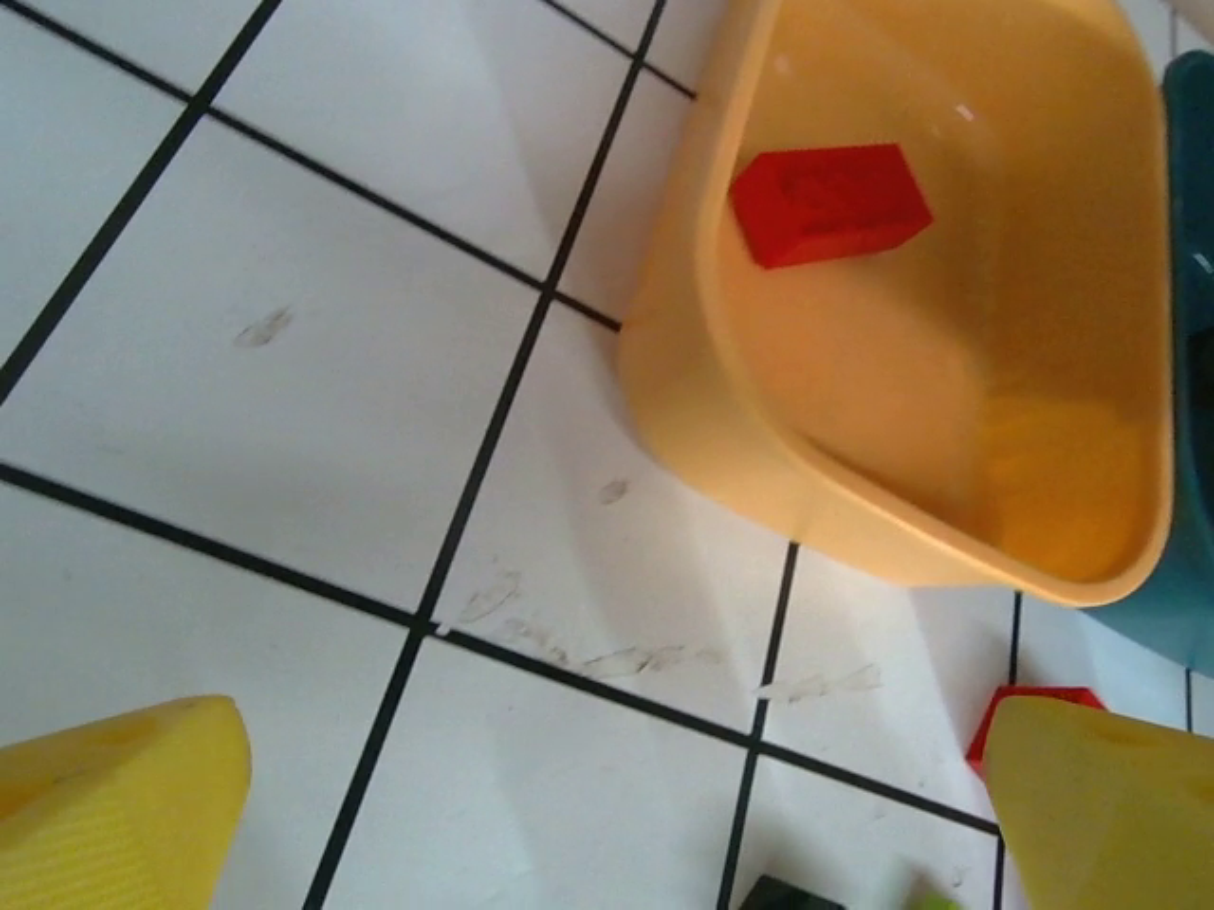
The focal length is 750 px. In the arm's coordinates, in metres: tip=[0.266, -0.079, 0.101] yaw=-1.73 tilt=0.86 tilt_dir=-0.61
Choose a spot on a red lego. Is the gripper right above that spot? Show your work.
Red lego: pixel (831, 201)
Where the gripper would land: (428, 710)
Gap right in the image ≈ 0.115 m
Gap up in the image ≈ 0.158 m
Image right, in the arm's axes = (cos(yaw), sin(yaw)) = (cos(-1.73), sin(-1.73)) = (-0.159, -0.987)
Image up, in the arm's axes = (-sin(yaw), cos(yaw)) = (0.987, -0.159)
Move = gap right · image right + gap up · image up = 0.115 · (-0.159, -0.987) + 0.158 · (0.987, -0.159) = (0.138, -0.139) m
Target = tip + move = (0.266, -0.079) + (0.138, -0.139) = (0.404, -0.218) m
Length of the move = √(0.138² + (-0.139)²) = 0.196 m
Lined up (within 0.02 m)? 0.196 ≥ 0.02, so no
